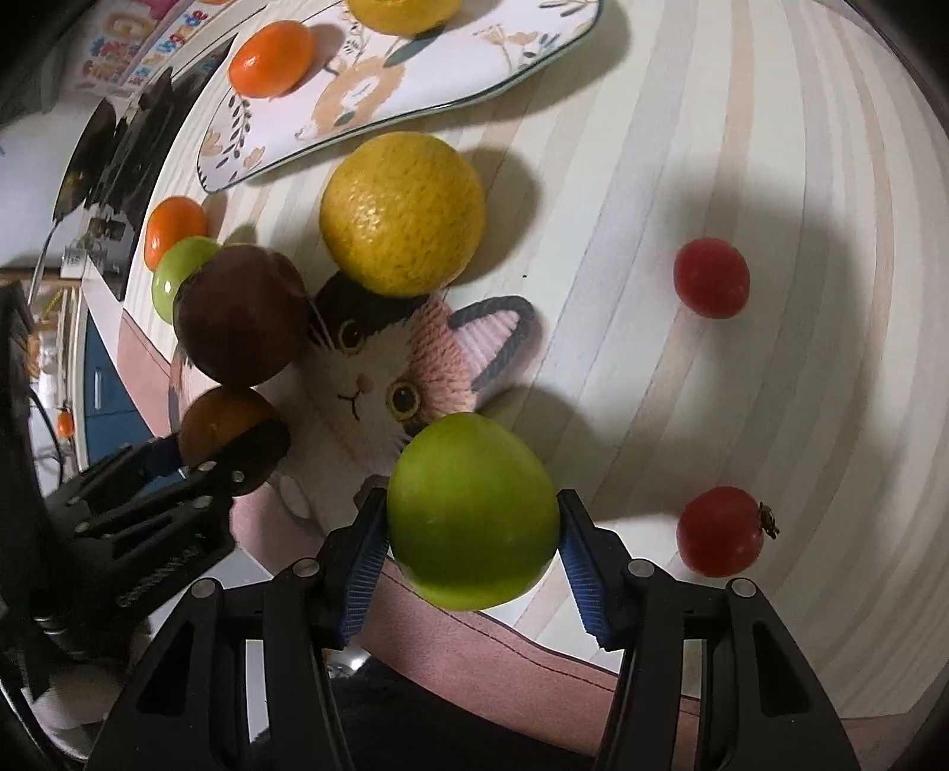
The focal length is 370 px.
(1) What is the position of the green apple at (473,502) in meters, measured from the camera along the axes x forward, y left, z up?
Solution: [0.091, 0.000, -0.025]
